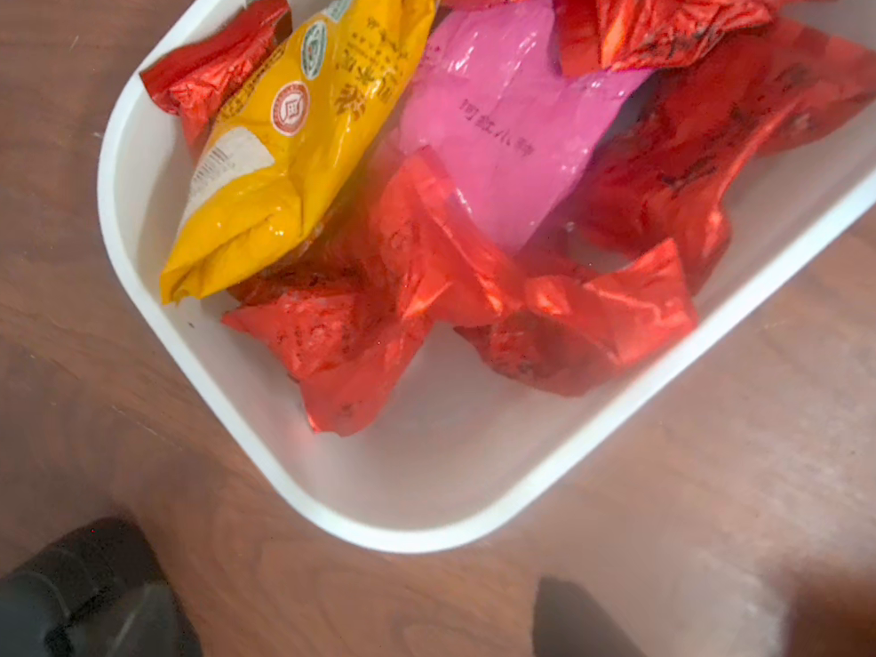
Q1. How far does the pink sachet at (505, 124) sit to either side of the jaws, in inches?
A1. It's 1.8 inches right.

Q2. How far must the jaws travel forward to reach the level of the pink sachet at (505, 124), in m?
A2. Approximately 0.123 metres.

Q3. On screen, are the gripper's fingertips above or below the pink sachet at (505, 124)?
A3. In the photo, the gripper's fingertips are below the pink sachet at (505, 124).

